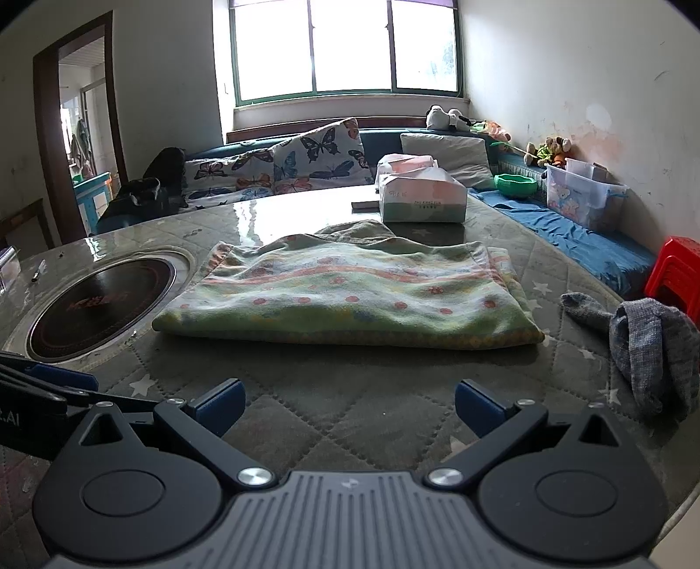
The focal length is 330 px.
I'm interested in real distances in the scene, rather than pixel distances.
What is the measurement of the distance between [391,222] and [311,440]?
345 mm

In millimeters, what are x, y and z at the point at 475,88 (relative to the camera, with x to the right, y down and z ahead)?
(1125, -1917, 2285)

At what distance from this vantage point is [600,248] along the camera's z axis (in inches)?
41.58

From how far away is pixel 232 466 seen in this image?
60 millimetres

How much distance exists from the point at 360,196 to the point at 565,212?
4.512 feet

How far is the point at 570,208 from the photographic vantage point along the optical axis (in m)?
1.33

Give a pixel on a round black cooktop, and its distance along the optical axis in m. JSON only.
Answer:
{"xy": [100, 306], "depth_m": 0.318}

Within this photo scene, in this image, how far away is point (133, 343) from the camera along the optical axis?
0.25 m

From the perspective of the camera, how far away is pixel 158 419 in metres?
0.07

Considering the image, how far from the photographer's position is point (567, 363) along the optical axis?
202 mm

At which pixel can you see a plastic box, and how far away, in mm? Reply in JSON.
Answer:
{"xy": [586, 197], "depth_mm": 1207}

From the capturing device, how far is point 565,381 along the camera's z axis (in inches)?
7.40

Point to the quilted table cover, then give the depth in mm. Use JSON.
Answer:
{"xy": [350, 385], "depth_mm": 205}

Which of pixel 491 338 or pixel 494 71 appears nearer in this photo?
pixel 491 338

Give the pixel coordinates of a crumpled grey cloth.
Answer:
[652, 345]

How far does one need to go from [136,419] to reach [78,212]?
316.4cm

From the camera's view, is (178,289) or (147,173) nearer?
(178,289)

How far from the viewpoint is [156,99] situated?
1.60 metres

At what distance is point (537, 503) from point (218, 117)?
7.690 feet

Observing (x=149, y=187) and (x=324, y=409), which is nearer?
(x=324, y=409)

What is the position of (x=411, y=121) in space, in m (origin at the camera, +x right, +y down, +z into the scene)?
(0.484, -1.431, 2.241)
